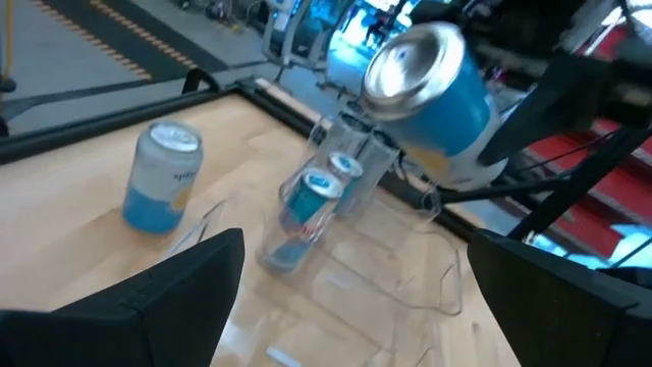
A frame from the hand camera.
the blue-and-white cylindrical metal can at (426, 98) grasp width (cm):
5.9
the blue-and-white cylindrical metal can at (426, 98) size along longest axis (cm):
11.6
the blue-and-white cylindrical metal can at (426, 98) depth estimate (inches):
6.9
